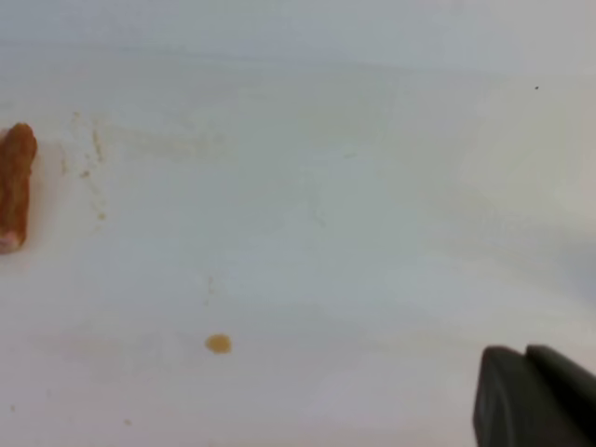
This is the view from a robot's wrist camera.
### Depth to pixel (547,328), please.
337 mm.

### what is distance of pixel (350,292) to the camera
341 mm.

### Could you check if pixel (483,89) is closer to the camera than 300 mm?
No.

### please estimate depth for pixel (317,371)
298 mm.

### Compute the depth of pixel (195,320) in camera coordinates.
314 mm.

